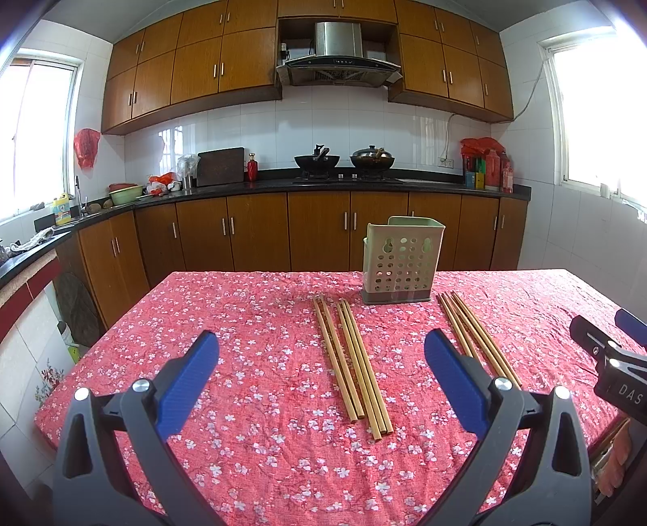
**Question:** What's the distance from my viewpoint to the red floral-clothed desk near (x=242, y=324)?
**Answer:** 37 cm from the camera.

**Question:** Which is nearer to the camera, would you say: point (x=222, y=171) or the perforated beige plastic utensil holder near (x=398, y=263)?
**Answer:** I'd say the perforated beige plastic utensil holder near (x=398, y=263).

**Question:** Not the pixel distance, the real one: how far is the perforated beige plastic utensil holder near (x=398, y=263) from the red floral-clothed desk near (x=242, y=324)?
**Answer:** Roughly 27 cm.

